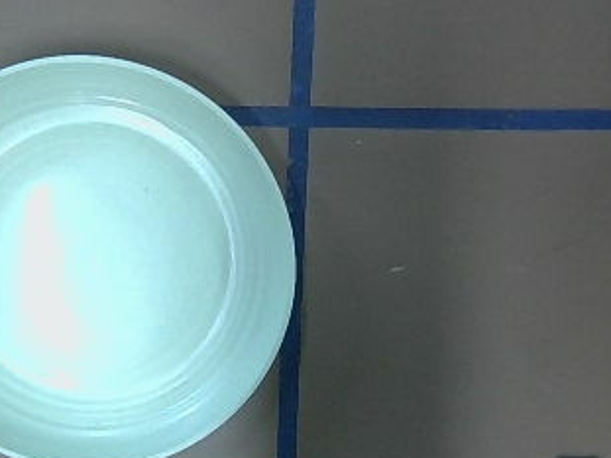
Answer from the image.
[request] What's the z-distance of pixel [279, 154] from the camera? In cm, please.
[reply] approximately 44.1 cm
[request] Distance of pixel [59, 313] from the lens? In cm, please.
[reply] approximately 43.8 cm
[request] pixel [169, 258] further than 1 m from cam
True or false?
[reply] false
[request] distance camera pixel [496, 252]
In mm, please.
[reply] approximately 459 mm
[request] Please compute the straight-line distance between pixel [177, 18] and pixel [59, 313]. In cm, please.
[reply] approximately 15.2 cm
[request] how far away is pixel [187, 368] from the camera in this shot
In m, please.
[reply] approximately 0.444 m
